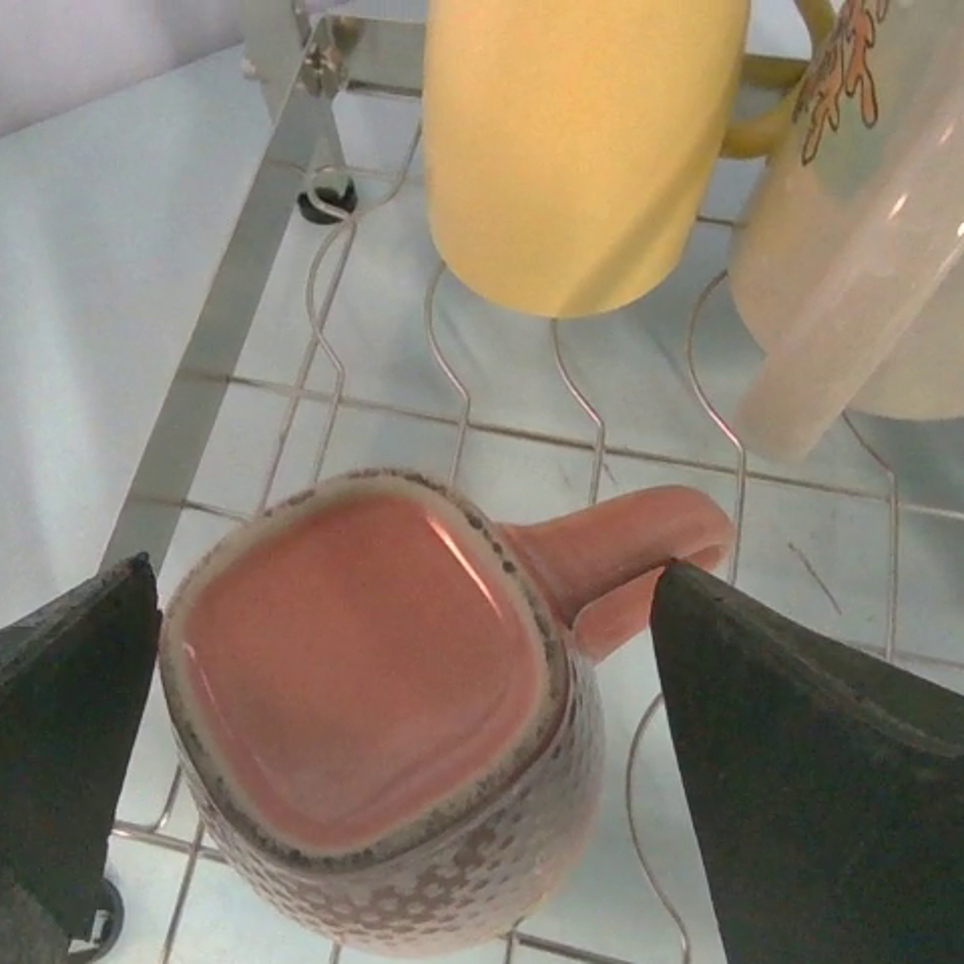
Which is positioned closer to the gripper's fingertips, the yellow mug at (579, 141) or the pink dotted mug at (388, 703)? pink dotted mug
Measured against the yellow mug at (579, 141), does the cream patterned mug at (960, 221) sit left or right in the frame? right
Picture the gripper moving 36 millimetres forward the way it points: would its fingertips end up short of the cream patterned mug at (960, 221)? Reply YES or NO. YES.
